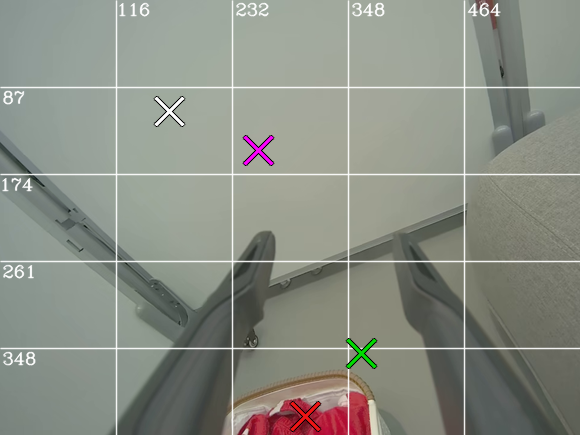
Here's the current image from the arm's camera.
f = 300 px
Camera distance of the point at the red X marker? 18.0 inches
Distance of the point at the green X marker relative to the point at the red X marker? 8.1 inches
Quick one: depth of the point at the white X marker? 24.5 inches
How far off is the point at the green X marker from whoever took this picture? 24.3 inches
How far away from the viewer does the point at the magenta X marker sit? 25.7 inches
